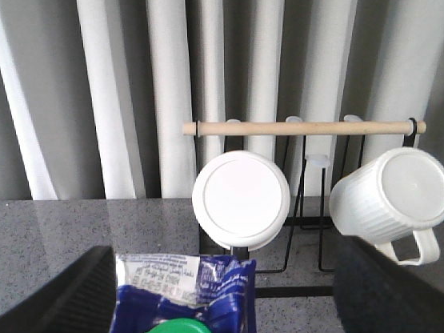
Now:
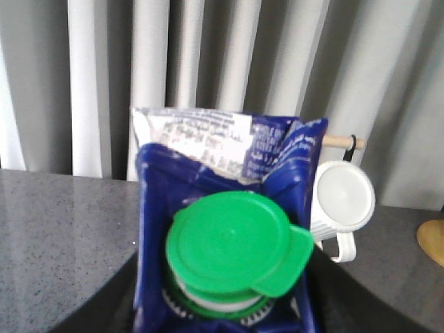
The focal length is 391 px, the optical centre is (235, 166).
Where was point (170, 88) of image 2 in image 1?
[196, 95]
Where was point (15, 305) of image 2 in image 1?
out of view
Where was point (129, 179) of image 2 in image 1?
[164, 196]
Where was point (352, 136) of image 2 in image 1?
[410, 119]
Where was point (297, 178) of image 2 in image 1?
moved
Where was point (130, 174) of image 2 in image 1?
[165, 192]
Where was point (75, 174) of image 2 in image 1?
[108, 197]
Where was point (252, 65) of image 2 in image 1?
[283, 58]
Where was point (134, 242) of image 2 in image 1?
hidden
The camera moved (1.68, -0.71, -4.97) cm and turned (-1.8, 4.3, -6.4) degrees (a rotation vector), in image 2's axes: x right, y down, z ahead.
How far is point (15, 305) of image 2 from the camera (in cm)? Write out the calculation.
Match in image 1: out of view, so can't triangulate
Depth ~ 40.2 cm
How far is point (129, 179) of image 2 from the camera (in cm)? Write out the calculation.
Match in image 1: (164, 196)
Lens distortion: small
Corrected for the turn = (164, 196) rotated by (1.8, -4.3, 6.4) degrees = (131, 174)
Disparity in y = 174 - 179 = -5 px, too small to triangulate
Depth ~ 63.7 cm
